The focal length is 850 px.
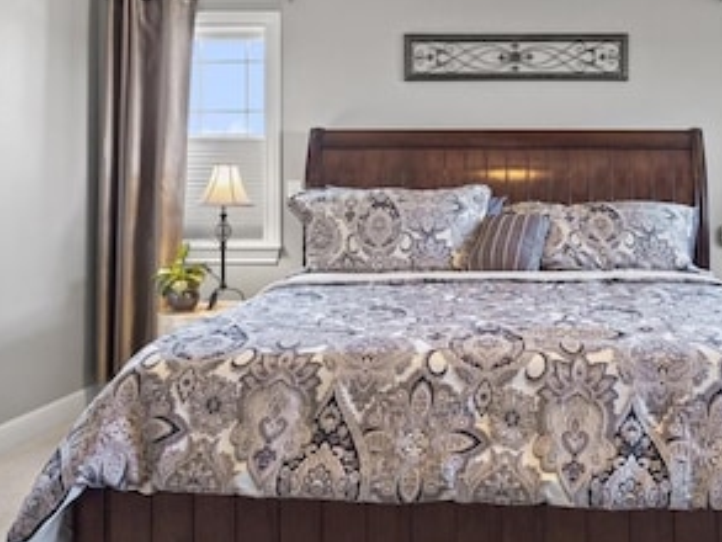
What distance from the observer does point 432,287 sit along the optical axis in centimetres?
327

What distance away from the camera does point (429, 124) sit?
4.64 metres

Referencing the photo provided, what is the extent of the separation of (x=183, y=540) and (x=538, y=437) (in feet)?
2.97

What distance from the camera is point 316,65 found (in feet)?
15.5

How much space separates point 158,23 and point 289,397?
10.5 ft

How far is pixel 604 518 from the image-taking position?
2.07 metres

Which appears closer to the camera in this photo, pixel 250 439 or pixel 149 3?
pixel 250 439

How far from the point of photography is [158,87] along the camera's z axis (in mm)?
4735

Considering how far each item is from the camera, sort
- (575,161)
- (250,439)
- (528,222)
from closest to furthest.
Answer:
(250,439), (528,222), (575,161)

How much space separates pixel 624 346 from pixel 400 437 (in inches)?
23.5

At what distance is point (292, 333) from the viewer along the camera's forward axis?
234cm

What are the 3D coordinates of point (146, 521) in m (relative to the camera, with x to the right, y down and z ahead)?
(-0.50, 0.60, 2.26)

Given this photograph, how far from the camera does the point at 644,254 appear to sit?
3635 mm

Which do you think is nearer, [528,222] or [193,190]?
[528,222]

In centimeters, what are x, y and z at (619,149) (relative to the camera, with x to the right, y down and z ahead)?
(138, -65, 434)

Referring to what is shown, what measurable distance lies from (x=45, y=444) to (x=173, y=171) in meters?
1.48

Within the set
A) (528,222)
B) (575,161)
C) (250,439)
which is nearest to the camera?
(250,439)

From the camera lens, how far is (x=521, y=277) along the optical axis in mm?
3410

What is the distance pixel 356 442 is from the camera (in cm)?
212

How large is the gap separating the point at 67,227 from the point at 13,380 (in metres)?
0.82

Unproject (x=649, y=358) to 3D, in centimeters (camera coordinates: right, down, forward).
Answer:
(72, 22, 205)

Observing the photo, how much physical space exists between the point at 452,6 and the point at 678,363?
308 centimetres
